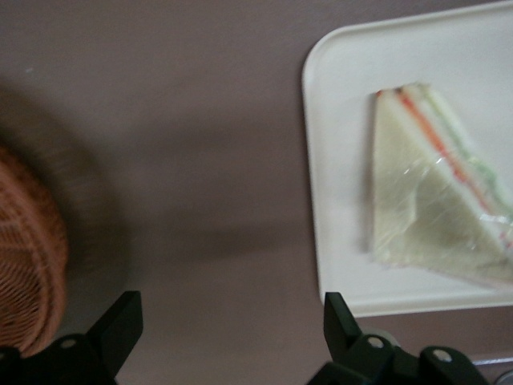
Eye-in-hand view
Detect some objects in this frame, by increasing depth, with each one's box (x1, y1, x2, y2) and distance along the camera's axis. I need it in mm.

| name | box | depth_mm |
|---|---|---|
| white tray | [303, 2, 513, 316] | 235 |
| brown wicker basket | [0, 147, 68, 356] | 245 |
| wrapped triangle sandwich | [374, 83, 513, 283] | 279 |

